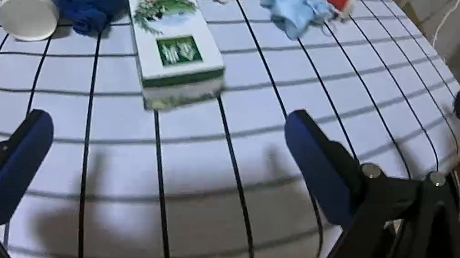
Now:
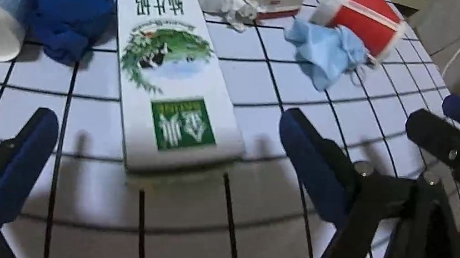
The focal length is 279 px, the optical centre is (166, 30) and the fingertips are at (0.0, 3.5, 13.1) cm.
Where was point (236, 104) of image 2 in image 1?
[223, 51]
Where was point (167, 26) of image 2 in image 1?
out of view
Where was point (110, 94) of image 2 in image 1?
[127, 52]
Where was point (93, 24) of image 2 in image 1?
[109, 2]
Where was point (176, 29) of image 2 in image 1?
out of view
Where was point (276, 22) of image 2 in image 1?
out of view
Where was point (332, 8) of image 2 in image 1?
out of view
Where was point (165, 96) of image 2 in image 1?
[165, 36]
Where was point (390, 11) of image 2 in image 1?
out of view
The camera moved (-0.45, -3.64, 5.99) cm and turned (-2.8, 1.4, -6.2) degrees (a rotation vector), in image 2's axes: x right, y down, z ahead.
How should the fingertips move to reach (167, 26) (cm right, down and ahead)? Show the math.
In image 1: out of view, so can't triangulate
Depth ≈ 15.8 cm
Right of the camera = (x - centre x) · depth / focal length = (167 - 166) · 15.8 / 279 = 0.1 cm
Down from the camera = (y - centre y) · depth / focal length = (26 - 30) · 15.8 / 279 = -0.2 cm
From the fingertips = (right, down, depth) - fingertips = (0.1, -0.2, 15.8) - (0.0, 3.5, 13.1) = (0.1, -3.7, 2.7) cm
Between the fingers? no
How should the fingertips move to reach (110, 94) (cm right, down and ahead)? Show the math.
In image 1: (127, 52)
Lens distortion: small
Corrected for the turn = (127, 52) rotated by (2.8, -1.4, 6.2) degrees = (119, 34)
Parallax in y = 34 - 94 = -60 px
Pixels from centre = 34 - 30 = 4 px
Depth = (focal length · move down - pixels from centre · move ahead) / parallax = (279 · (-3.64) - 4 · 5.99) / (-60) = (-1015.56 - 23.96) / (-60) = -1039.52 / (-60) = 17.3 cm
Right of the camera ≈ -3.6 cm
Down from the camera ≈ 4.1 cm
From the fingertips = (right, down, depth) - fingertips = (-3.6, 4.1, 17.3) - (0.0, 3.5, 13.1) = (-3.6, 0.6, 4.2) cm
Between the fingers? no
